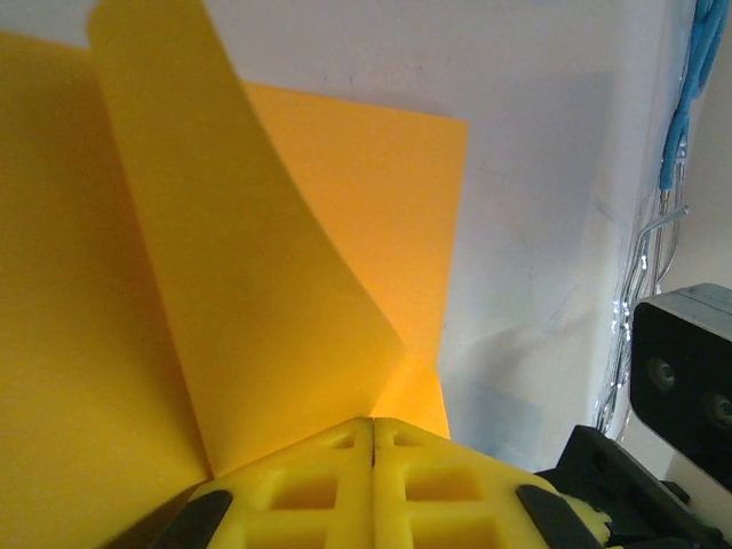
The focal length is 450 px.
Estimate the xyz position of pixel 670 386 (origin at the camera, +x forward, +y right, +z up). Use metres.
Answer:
(0.127, 0.087, -0.032)

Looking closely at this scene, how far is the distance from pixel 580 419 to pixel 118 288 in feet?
1.115

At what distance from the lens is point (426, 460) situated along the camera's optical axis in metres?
0.072

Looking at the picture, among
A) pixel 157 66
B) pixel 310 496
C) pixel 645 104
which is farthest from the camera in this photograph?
pixel 645 104

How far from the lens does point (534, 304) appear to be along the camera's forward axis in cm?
17.8

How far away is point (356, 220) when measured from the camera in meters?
0.083

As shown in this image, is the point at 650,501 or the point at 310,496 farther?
the point at 650,501

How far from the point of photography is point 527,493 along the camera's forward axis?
0.202 feet

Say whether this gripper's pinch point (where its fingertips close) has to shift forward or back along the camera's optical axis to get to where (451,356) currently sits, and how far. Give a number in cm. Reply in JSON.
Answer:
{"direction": "forward", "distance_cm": 3.3}

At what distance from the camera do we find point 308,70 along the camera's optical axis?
67mm

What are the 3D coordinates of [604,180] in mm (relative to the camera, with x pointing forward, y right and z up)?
(226, 120, 47)

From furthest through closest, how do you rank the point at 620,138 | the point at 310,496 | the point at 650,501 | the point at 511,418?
1. the point at 620,138
2. the point at 511,418
3. the point at 650,501
4. the point at 310,496

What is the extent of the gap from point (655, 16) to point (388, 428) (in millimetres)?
272

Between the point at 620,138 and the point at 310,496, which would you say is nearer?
the point at 310,496

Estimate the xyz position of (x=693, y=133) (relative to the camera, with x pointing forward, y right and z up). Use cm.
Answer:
(54.5, 40.0, 17.2)

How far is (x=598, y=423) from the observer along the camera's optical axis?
0.396 m

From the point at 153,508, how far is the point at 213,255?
36 mm

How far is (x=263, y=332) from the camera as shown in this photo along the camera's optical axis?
67mm

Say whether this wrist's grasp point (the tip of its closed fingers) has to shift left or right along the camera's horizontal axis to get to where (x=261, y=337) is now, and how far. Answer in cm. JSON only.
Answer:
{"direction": "left", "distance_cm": 1.7}

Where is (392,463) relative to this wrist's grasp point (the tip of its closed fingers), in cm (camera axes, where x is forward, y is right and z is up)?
(-2.3, 0.3, 0.5)

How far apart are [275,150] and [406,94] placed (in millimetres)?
35

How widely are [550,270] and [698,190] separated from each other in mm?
554

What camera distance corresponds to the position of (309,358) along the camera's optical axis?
7.6 cm

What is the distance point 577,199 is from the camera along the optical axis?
19.3 cm

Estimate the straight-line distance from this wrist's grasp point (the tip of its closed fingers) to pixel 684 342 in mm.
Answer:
90

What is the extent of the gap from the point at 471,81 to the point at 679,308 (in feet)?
0.277
